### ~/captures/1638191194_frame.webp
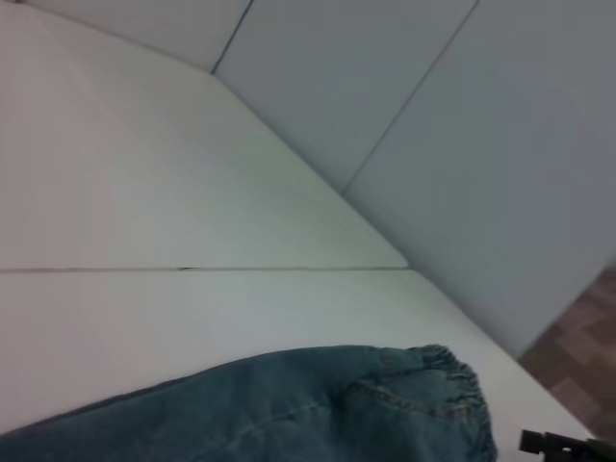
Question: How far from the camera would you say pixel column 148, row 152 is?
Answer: The depth is 27.1 in.

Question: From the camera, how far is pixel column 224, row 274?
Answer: Maybe 21.8 in.

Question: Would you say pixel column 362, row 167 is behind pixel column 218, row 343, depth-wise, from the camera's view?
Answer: yes

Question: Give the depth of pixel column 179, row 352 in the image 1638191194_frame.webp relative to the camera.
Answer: Estimated at 16.7 in.

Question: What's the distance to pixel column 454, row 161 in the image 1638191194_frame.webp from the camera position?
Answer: It's about 35.6 in away.

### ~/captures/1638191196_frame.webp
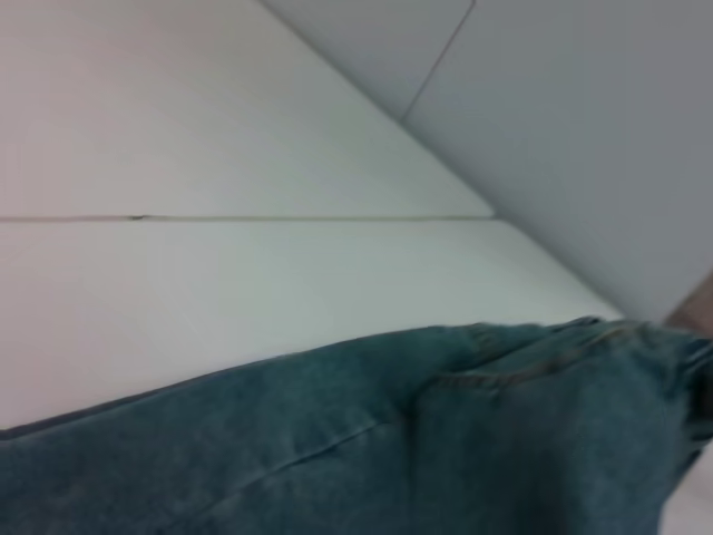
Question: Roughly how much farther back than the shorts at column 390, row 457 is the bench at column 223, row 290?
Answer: My estimate is 2.3 in.

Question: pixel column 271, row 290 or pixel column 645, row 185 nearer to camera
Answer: That's pixel column 271, row 290.

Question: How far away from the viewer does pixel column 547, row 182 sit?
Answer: Somewhere near 29.5 in.

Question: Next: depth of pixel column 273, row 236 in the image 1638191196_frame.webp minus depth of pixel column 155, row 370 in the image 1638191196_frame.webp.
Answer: That's about 6.2 in.

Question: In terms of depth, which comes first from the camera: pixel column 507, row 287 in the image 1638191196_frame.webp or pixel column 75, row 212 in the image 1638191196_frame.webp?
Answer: Closer: pixel column 75, row 212 in the image 1638191196_frame.webp

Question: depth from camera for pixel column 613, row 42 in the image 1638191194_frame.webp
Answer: Pixel column 613, row 42 in the image 1638191194_frame.webp sits about 30.8 in away.

